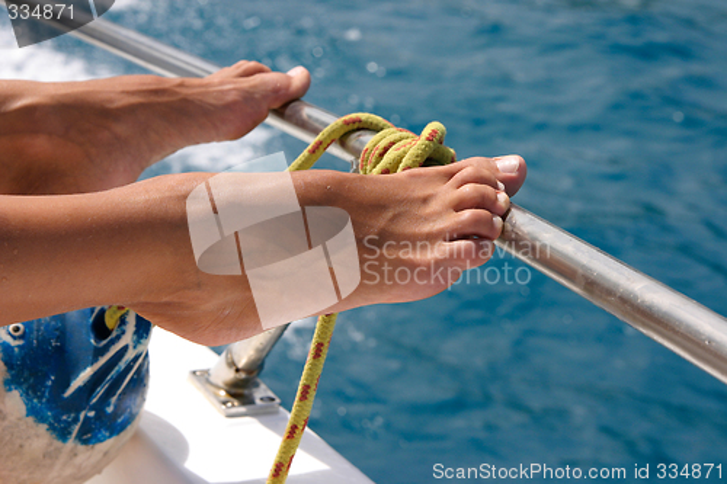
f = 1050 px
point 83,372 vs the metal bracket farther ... the metal bracket
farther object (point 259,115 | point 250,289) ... point 259,115
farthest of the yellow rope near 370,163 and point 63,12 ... point 63,12
